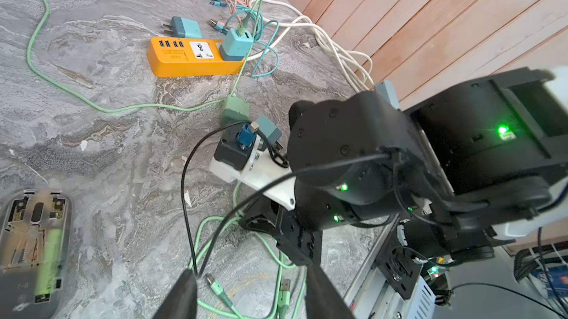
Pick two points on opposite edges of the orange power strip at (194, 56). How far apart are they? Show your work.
Physical size ≈ 5.6 cm
Endpoints: (194, 39), (194, 75)
Size in pixels = 75 - 39 = 36 px
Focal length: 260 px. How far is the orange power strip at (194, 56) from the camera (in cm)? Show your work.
Depth = focal length · physical size / size in pixels = 260 · 5.6 / 36 = 40.4 cm
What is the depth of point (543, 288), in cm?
59.2
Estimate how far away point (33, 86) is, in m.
0.305
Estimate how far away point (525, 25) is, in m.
0.516
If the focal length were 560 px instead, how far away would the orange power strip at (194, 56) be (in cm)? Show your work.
Depth = focal length · physical size / size in pixels = 560 · 5.6 / 36 = 87.1 cm
